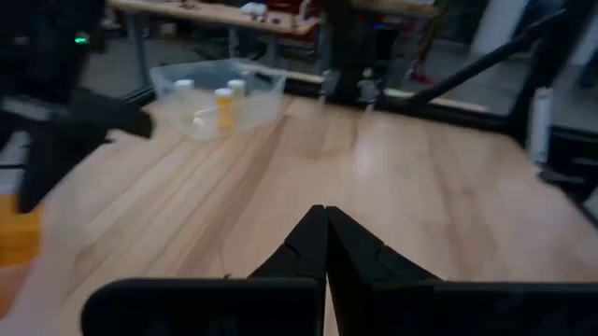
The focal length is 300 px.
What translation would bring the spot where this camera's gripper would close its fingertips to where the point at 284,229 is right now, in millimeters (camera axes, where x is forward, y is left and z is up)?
(221, 28, -44)

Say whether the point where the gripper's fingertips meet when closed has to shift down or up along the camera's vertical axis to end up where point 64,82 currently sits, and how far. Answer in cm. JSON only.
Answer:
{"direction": "up", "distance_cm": 8.3}

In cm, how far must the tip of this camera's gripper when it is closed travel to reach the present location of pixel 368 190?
31.3

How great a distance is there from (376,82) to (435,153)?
9.41 inches

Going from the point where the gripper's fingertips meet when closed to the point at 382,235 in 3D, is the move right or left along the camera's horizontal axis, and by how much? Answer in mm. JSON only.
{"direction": "right", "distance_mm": 82}

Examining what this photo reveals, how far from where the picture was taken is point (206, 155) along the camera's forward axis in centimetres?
43.8

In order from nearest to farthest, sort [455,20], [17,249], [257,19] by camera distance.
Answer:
[17,249] < [257,19] < [455,20]

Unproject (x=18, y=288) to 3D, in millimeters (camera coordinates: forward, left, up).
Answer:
(237, 223, -93)

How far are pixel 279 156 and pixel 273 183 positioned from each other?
0.238ft

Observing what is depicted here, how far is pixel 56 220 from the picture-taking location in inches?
11.80

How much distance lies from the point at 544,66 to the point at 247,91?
22.73 inches

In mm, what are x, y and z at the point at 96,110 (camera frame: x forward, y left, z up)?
(195, 133, 39)

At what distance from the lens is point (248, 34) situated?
2884mm

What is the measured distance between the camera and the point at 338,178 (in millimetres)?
428

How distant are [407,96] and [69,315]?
69.4cm

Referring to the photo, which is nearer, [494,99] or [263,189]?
[263,189]

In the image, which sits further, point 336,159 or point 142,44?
point 142,44

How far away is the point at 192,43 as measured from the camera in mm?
4165

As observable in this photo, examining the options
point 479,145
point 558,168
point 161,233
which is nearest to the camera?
point 161,233

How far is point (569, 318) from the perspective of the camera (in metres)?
0.036

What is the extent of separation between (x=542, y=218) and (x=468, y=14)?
498.9 centimetres

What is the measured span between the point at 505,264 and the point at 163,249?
1.168ft

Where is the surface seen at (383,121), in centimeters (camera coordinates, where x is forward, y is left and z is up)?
(62.9, -17.1, 10.3)

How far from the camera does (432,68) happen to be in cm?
367.8

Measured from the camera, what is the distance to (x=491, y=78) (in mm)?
3935

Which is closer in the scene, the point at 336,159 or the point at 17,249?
the point at 17,249

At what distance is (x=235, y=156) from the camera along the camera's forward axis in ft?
1.462
